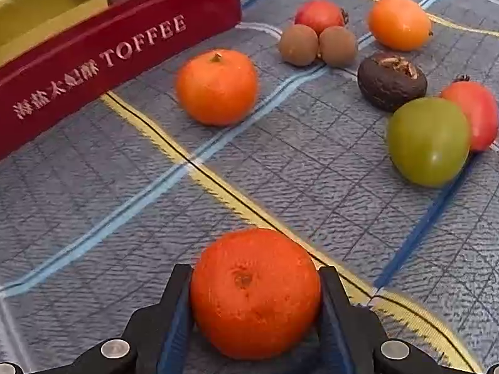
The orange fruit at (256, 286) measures 3.6 cm across.
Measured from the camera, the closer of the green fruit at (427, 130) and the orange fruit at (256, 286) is the orange fruit.
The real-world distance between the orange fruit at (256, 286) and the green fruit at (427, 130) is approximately 9.3 cm.
